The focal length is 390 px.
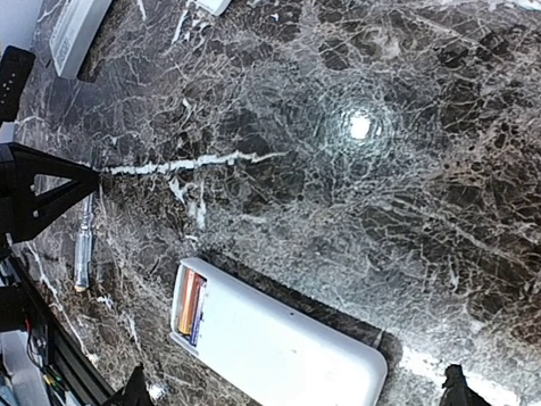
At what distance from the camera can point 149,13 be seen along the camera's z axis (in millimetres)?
277

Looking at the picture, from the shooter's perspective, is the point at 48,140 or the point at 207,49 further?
the point at 48,140

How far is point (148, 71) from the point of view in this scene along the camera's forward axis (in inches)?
10.68

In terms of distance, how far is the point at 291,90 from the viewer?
0.191 meters

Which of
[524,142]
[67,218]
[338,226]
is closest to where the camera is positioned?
[524,142]

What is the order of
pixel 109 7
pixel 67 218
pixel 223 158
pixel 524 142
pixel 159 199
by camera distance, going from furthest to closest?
pixel 67 218
pixel 109 7
pixel 159 199
pixel 223 158
pixel 524 142

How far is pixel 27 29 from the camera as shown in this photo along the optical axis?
0.506 metres

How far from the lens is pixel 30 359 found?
475mm

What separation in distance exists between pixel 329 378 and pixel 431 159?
10.1 centimetres

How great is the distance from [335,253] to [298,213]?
0.027 m

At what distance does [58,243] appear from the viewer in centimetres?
37.8

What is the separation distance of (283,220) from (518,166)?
112 mm

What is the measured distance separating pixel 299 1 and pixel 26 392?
0.690m

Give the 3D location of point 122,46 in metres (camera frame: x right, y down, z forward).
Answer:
(-0.128, -0.134, 0.300)

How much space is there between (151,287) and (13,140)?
443mm

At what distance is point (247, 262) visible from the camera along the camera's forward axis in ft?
0.681

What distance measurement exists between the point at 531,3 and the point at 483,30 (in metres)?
0.024

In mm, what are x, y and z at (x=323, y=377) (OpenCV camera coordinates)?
(22, 75, 156)

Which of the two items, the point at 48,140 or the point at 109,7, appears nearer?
the point at 109,7

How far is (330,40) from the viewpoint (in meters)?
0.177

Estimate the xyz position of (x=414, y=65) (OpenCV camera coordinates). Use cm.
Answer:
(6.1, -5.9, 15.1)

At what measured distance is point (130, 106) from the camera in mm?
286

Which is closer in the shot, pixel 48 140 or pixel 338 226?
pixel 338 226
